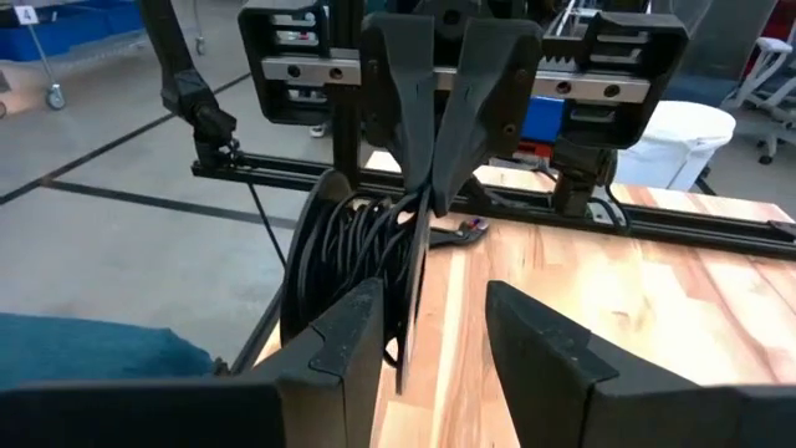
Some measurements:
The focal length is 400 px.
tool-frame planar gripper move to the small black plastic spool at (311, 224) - 38 millimeters to the left / 12 millimeters up
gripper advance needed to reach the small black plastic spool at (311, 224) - 22 millimeters
